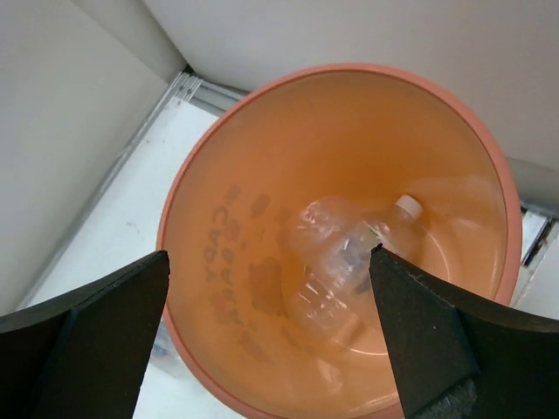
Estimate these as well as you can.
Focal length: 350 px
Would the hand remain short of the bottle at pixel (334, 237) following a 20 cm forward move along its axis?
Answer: no
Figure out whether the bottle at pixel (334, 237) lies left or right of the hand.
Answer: right
